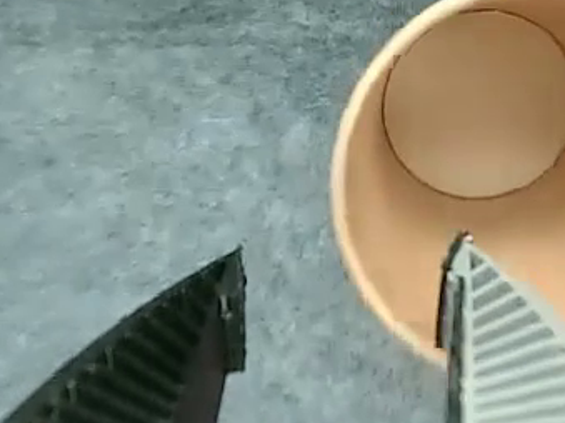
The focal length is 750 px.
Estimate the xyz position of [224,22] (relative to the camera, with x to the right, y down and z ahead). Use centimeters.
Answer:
(-1.7, -5.4, 21.0)

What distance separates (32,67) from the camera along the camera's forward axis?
221mm

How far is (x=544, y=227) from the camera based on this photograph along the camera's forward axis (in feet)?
0.62

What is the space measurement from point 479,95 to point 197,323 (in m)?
0.12

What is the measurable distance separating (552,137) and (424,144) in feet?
0.11

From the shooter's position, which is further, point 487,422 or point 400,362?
point 400,362

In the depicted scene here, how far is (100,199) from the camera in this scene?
0.23 meters

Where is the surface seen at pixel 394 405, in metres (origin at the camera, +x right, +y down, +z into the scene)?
(0.035, 0.060, 0.239)

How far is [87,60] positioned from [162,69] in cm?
2.2

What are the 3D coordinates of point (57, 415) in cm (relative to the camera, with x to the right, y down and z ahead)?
(-2.7, 2.5, 9.4)

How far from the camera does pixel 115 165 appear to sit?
0.23 metres

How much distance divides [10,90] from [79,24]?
0.098 ft

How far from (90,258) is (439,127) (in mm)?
114

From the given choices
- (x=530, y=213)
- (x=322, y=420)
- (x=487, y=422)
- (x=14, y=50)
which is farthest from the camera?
(x=322, y=420)

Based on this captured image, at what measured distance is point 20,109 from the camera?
8.86 inches

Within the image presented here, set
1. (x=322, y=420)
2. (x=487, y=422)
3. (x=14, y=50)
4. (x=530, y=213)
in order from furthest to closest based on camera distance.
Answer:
(x=322, y=420)
(x=14, y=50)
(x=530, y=213)
(x=487, y=422)

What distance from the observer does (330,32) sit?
0.21 meters

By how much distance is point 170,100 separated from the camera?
0.22 m

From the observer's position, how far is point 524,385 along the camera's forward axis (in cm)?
9.6

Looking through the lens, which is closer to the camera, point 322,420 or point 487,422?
point 487,422

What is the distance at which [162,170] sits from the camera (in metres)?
0.23

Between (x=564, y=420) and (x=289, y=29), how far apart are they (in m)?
0.14

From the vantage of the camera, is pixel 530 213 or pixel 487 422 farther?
pixel 530 213
